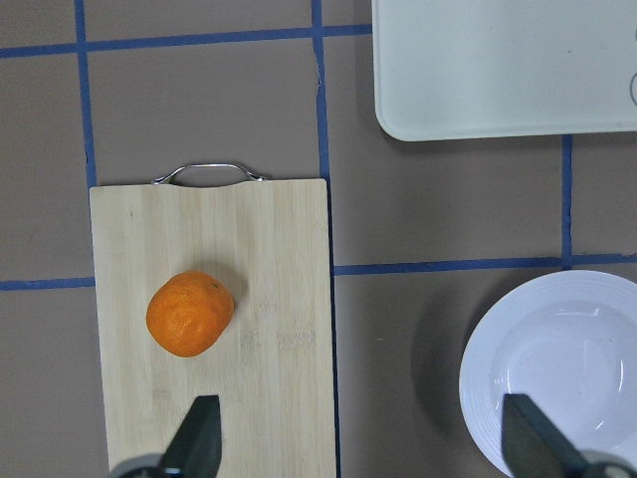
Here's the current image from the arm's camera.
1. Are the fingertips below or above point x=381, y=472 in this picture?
Above.
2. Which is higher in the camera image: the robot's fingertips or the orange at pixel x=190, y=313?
The orange at pixel x=190, y=313.
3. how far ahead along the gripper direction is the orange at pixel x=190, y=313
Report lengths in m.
0.256 m.
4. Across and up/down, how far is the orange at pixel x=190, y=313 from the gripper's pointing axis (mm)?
Left: 131 mm; down: 36 mm.
